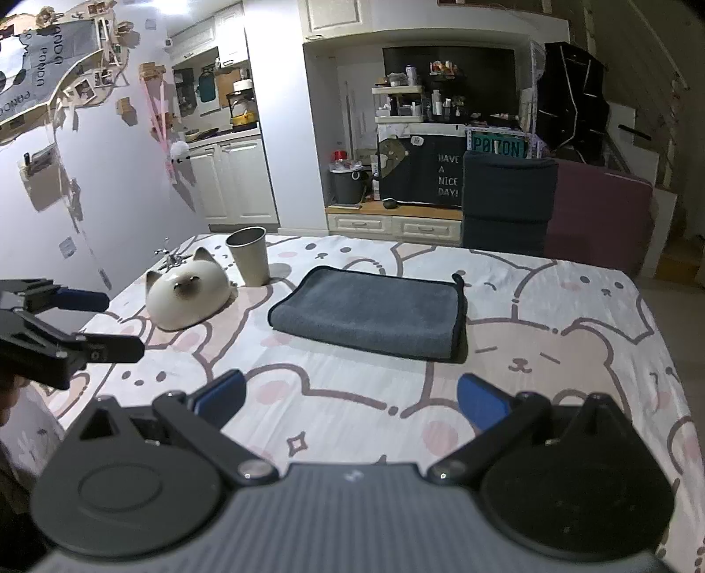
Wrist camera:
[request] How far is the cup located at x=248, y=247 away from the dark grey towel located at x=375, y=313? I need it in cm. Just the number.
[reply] 26.9
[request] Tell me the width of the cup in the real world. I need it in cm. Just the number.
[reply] 6.7
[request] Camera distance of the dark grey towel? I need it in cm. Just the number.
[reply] 52.9
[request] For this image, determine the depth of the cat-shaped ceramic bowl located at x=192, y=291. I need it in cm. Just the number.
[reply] 54.4
